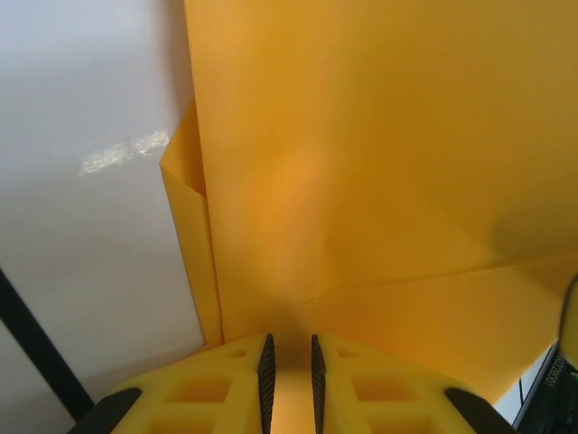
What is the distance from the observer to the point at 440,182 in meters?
0.107

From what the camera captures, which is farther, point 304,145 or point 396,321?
point 396,321

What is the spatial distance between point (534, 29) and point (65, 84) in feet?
0.403

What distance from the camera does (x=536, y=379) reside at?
0.876 feet

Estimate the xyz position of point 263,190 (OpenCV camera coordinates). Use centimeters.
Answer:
(-0.6, -0.7, 8.3)

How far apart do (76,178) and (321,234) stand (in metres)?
0.058

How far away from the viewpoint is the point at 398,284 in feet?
0.363

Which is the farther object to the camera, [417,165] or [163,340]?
[417,165]

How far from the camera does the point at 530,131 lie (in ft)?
0.374

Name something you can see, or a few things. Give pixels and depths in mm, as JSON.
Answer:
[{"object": "paper", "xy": [379, 163], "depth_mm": 99}]

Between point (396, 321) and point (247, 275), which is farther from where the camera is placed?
point (396, 321)

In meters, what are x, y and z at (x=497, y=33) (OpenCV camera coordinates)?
(0.059, -0.052, 0.099)

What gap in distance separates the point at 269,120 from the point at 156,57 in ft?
0.087

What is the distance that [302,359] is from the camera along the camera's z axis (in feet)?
0.327

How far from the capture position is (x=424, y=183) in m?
0.105

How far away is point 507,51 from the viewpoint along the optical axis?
0.334 feet

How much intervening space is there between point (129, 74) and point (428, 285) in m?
0.102

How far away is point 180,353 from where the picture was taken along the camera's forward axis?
83mm
